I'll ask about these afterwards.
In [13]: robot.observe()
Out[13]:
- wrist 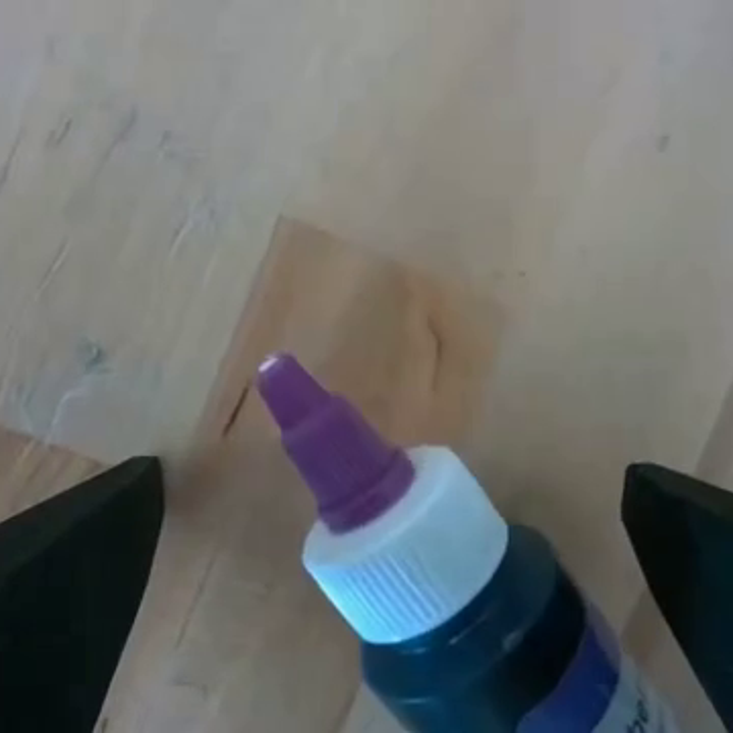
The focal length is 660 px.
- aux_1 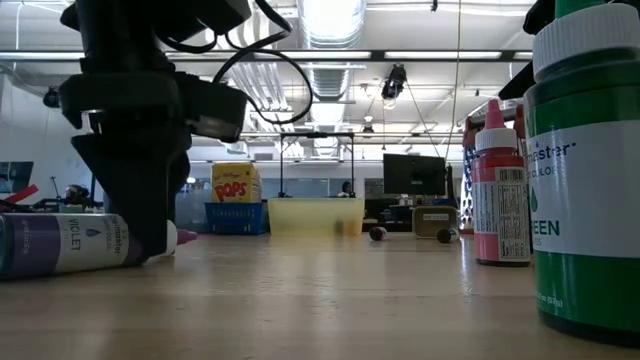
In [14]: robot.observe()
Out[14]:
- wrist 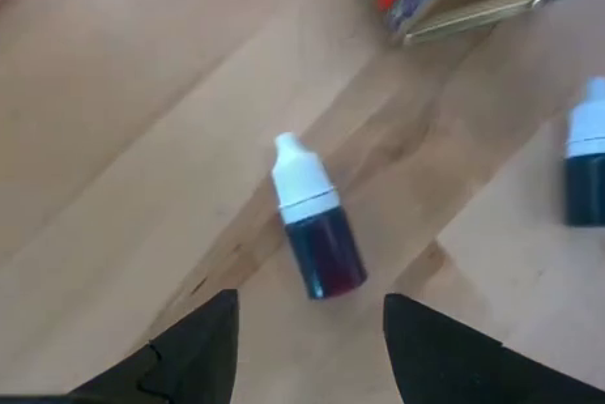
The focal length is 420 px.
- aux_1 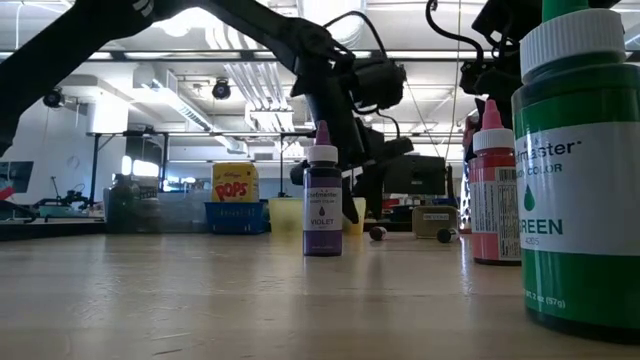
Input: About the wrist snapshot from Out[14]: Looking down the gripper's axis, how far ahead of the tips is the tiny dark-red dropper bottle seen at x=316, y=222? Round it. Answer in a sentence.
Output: Along the tool axis, the tiny dark-red dropper bottle seen at x=316, y=222 sits beyond the tool tip by 2 cm.
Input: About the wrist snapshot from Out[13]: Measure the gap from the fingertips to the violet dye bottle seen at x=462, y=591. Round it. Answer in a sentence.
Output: From the end effector fingertips to the violet dye bottle seen at x=462, y=591 it is 3 cm.
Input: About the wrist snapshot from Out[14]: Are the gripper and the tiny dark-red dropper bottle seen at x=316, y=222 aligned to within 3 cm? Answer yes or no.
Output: Yes.
